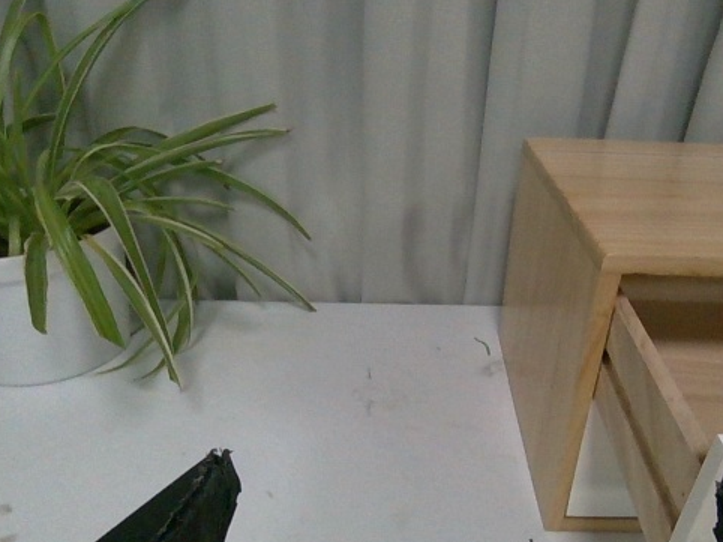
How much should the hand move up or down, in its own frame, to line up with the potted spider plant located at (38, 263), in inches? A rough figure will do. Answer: 4 inches down.
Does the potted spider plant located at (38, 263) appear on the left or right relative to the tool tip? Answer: Left.
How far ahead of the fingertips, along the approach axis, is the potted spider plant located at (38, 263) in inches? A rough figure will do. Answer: 12 inches.
